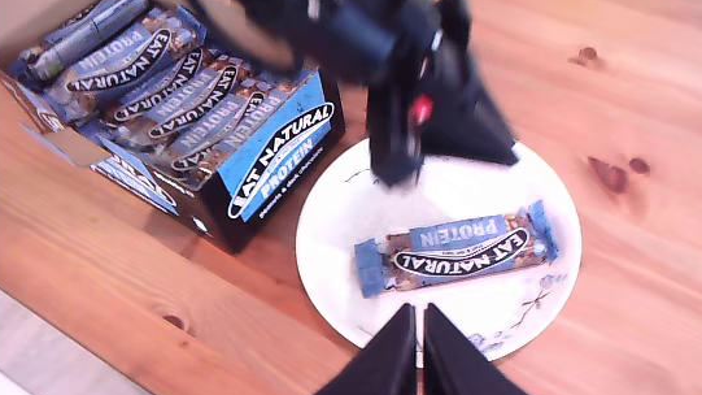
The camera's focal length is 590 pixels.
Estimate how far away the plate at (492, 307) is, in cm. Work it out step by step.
Real size ≈ 19.1 cm
Opposite edges: (296, 251), (580, 256)
Size in pixels = √((580 - 296)² + (256 - 251)²) = 284 px
Depth = focal length · real size / size in pixels = 590 · 19.1 / 284 = 39.7 cm
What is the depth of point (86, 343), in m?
0.41
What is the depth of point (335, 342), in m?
0.40
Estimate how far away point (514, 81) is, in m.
0.53
